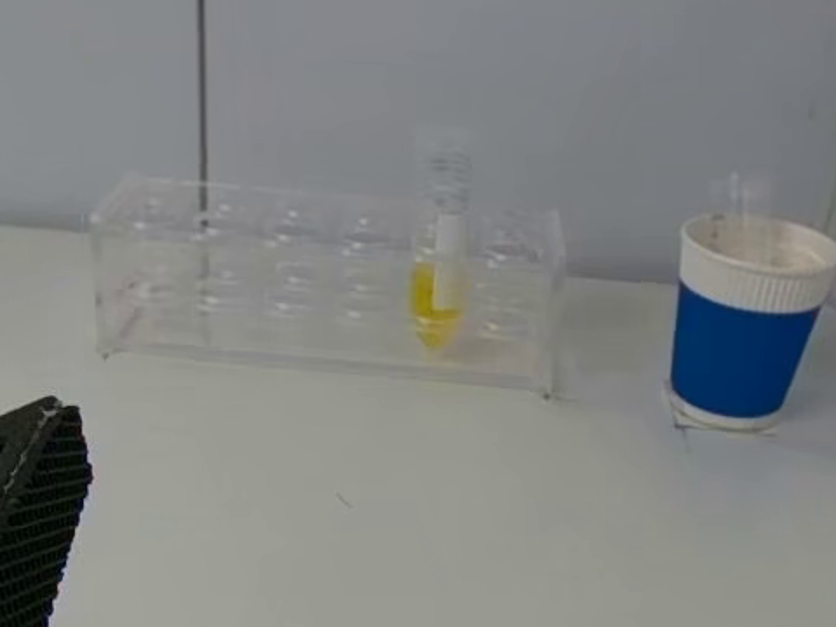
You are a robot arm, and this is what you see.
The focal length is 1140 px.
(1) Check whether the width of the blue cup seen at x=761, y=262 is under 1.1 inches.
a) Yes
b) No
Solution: b
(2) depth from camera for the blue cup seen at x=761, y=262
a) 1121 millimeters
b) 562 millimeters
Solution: b
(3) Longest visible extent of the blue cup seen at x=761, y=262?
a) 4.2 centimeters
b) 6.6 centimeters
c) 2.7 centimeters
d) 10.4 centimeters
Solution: d
